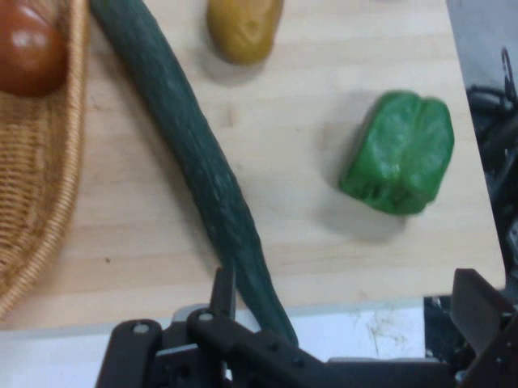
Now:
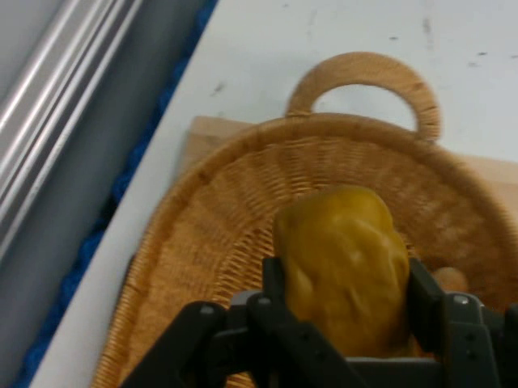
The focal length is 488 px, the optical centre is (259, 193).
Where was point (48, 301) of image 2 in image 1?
out of view
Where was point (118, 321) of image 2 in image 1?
out of view
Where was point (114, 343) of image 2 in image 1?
out of view
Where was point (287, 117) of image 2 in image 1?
out of view
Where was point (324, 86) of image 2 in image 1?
out of view
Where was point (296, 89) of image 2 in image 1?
out of view
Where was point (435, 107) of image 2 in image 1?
out of view
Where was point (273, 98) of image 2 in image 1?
out of view
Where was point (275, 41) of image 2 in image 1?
out of view
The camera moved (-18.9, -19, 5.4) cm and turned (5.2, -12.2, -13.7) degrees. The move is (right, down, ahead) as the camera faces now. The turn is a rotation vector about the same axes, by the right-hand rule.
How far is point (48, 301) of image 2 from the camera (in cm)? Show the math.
Same point in image 1: out of view, so can't triangulate
Estimated depth ~ 65.1 cm
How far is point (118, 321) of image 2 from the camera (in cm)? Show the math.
Same point in image 1: out of view, so can't triangulate
Estimated depth ~ 32.1 cm
